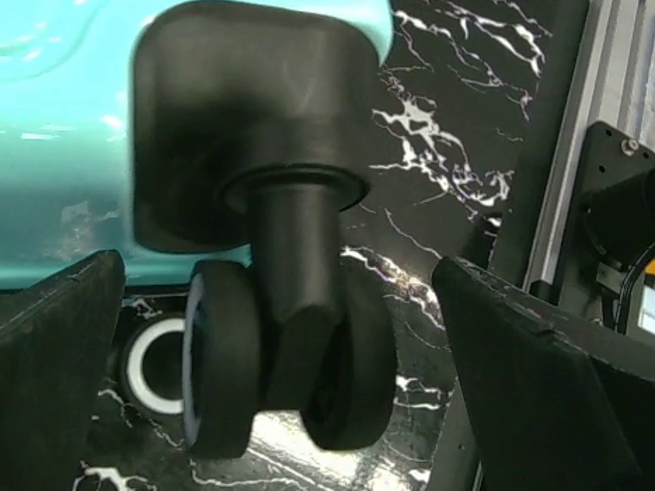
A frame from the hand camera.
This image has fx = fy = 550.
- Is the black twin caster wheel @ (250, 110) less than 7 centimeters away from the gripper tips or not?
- Yes
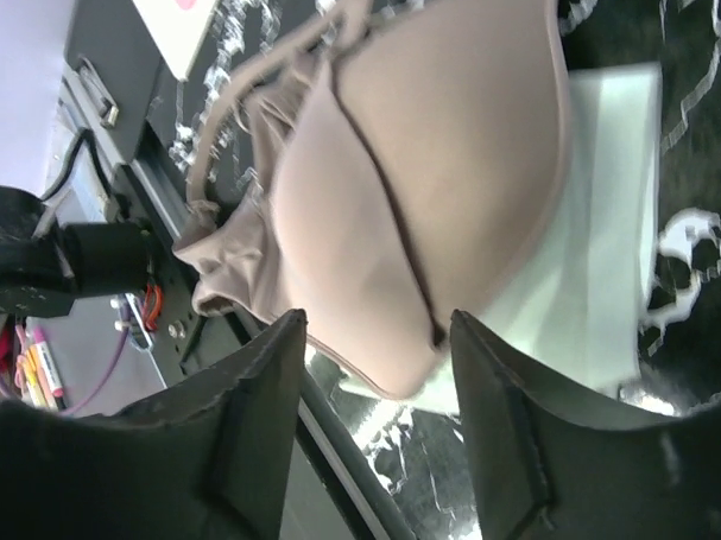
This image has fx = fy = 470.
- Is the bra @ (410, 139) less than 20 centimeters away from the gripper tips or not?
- Yes
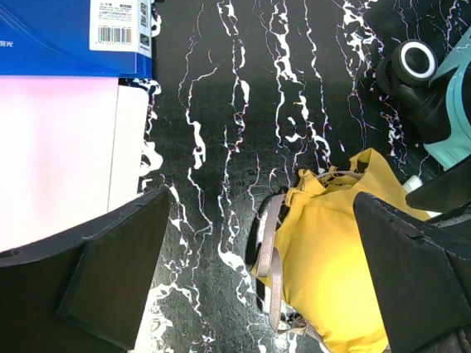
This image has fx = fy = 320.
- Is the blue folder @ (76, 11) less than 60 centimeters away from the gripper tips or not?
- Yes
